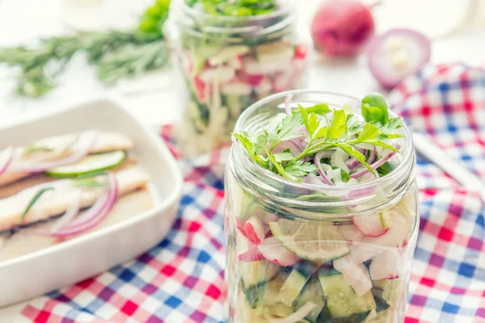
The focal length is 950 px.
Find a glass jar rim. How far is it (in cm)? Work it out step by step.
Location: (314, 186)
Edge pixels: (235, 126), (411, 169)
Size in the image = sqrt((411 - 235)^2 + (169 - 126)^2) = 181 px
True size: about 8.3 cm
Depth = focal length * true size / size in the image = 950 * 8.3 / 181 = 43.6 cm
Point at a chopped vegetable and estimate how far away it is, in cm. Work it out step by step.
Location: (398, 55)
Edge pixels: (370, 70), (428, 39)
Size in the image = sqrt((428 - 370)^2 + (70 - 39)^2) = 66 px
True size: about 5.0 cm
Depth = focal length * true size / size in the image = 950 * 5.0 / 66 = 72.0 cm
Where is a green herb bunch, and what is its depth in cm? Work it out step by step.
Location: (322, 136)
Edge pixels: (247, 153), (401, 119)
Size in the image = sqrt((401 - 247)^2 + (153 - 119)^2) = 158 px
True size: about 7.3 cm
Depth = focal length * true size / size in the image = 950 * 7.3 / 158 = 43.9 cm
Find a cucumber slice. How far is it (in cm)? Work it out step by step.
Location: (89, 165)
Edge pixels: (48, 175), (125, 155)
Size in the image = sqrt((125 - 48)^2 + (175 - 155)^2) = 80 px
True size: about 5.1 cm
Depth = focal length * true size / size in the image = 950 * 5.1 / 80 = 60.6 cm
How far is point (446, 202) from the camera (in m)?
0.573
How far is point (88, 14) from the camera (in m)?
0.862
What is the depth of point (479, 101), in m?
0.684
